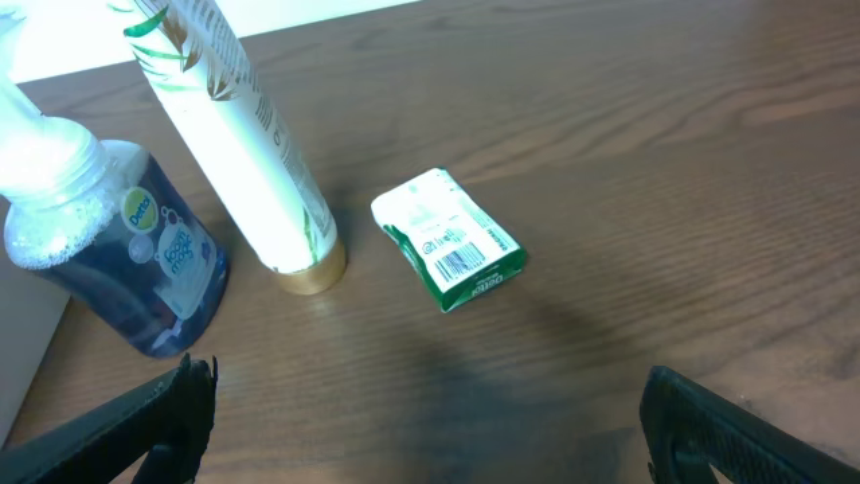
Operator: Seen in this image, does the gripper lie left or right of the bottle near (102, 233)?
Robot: right
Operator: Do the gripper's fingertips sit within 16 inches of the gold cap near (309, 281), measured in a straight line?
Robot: yes
